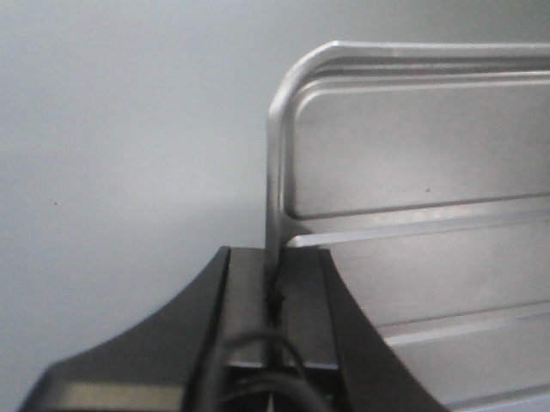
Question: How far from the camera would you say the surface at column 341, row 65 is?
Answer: 11.3 centimetres or so.

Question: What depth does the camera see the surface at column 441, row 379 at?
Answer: It's roughly 16.5 centimetres from the lens.

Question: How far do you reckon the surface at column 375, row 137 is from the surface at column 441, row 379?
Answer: That's roughly 10.4 centimetres.

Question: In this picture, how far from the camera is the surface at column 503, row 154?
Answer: I'd say 13.9 centimetres.

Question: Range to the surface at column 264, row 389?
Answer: Close to 8.2 centimetres.

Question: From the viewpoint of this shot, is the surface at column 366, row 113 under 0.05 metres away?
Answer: Nope.

